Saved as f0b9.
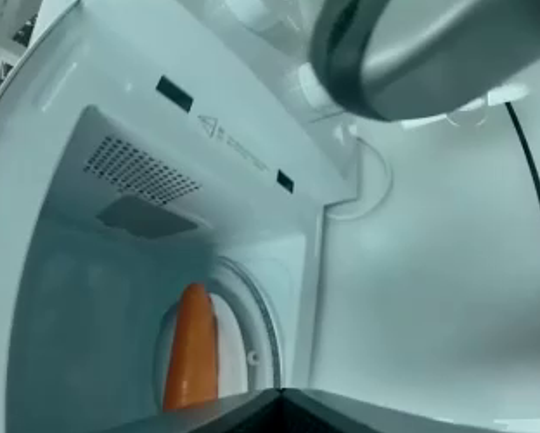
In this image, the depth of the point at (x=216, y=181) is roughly 16.1 centimetres.
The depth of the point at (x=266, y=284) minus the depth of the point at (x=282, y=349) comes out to 3.8 centimetres.
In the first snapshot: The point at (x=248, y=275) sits 24.1 centimetres from the camera.
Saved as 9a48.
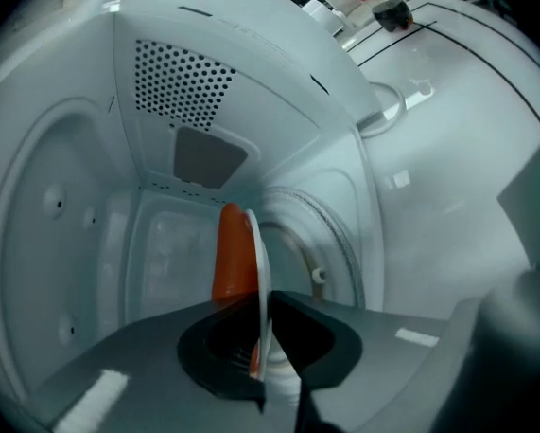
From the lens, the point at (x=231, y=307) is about 7.4 centimetres away.
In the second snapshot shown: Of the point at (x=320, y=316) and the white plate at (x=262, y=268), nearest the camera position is the point at (x=320, y=316).
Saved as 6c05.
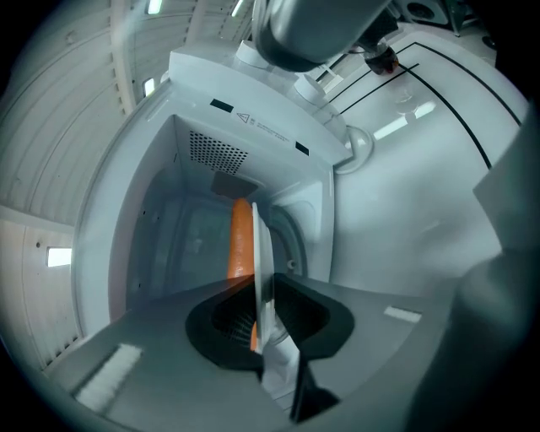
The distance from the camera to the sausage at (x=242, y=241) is 12.0 centimetres.
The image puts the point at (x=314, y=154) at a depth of 15.9 centimetres.
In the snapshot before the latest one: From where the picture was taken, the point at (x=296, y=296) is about 9.1 centimetres away.
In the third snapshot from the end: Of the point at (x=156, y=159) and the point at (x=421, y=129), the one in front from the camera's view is the point at (x=156, y=159).
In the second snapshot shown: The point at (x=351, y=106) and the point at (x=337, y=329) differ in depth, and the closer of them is the point at (x=337, y=329).
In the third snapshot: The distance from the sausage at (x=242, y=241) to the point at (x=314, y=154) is 14.3 centimetres.
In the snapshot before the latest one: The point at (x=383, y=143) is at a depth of 11.6 centimetres.
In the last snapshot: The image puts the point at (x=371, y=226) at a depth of 13.1 centimetres.
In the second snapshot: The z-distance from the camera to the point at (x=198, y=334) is 4.5 centimetres.
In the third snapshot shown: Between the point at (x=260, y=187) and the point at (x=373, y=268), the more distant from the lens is the point at (x=260, y=187).
